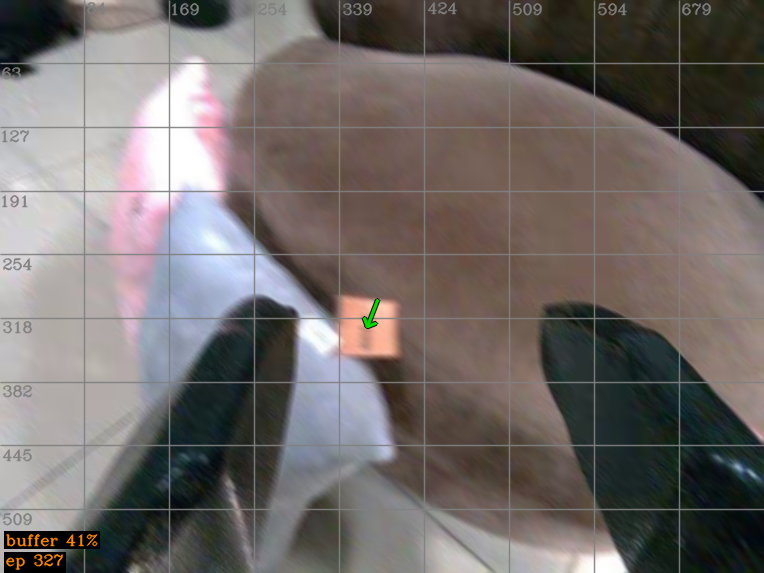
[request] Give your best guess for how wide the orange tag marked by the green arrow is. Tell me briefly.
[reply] Around 43 millimeters, I'd say.
